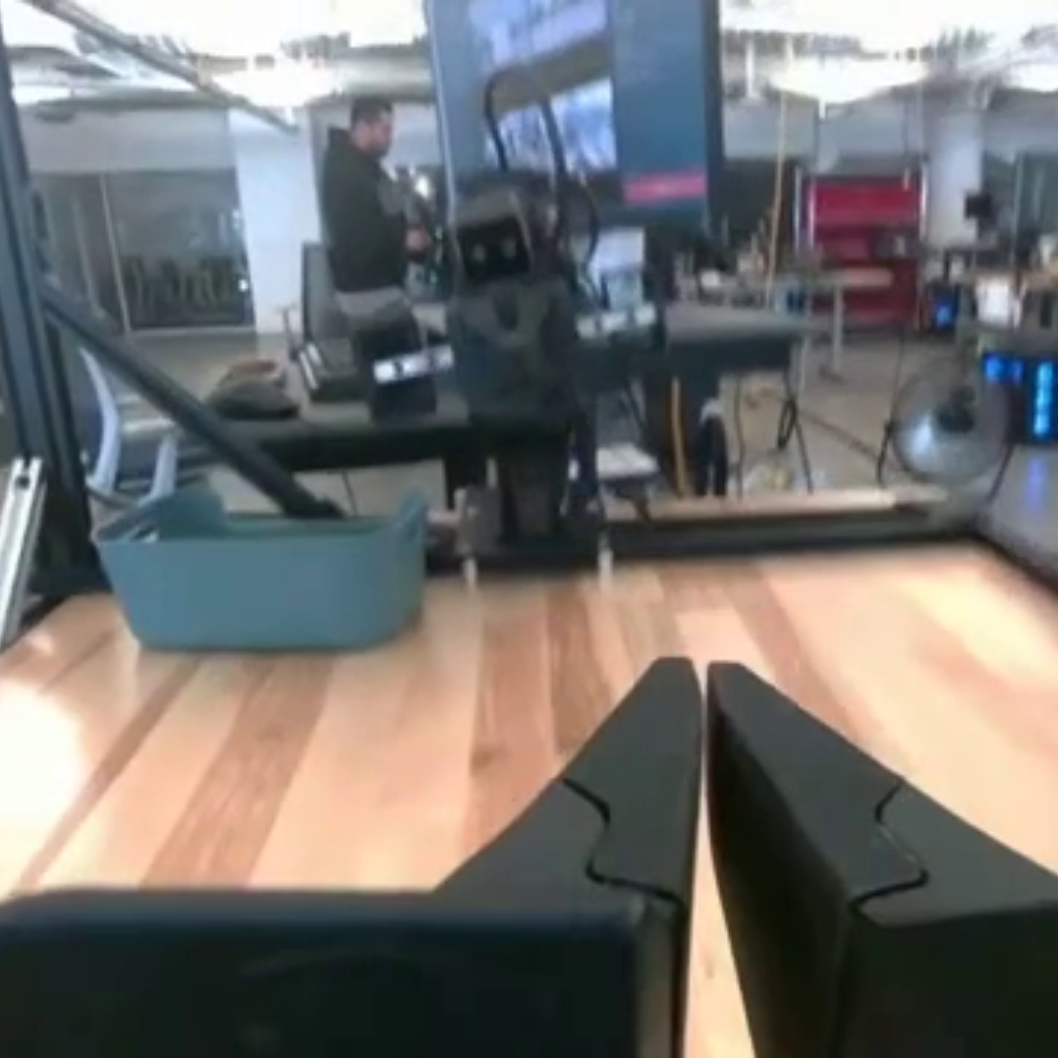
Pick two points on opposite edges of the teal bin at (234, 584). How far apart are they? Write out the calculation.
Physical size ~ 19.7 cm
Edge pixels: (104, 567), (422, 567)
Size in the image = 422 - 104 = 318 px
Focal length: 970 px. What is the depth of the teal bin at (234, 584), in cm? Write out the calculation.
Depth = focal length * physical size / size in the image = 970 * 19.7 / 318 = 60.1 cm
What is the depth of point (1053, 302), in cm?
423.6
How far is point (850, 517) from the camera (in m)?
0.839
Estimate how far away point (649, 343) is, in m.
0.594
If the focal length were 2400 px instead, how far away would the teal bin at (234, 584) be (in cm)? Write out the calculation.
Depth = focal length * physical size / size in the image = 2400 * 19.7 / 318 = 148.7 cm
